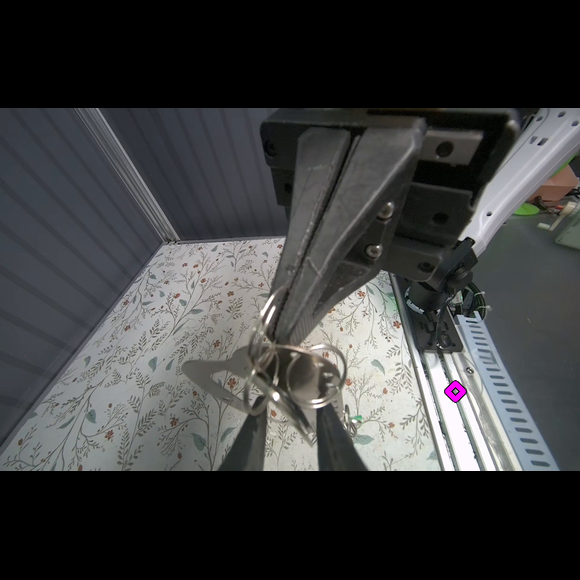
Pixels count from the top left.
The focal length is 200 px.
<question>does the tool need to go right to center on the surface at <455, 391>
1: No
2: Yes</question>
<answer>2: Yes</answer>
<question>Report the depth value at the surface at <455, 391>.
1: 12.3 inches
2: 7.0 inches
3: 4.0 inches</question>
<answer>1: 12.3 inches</answer>
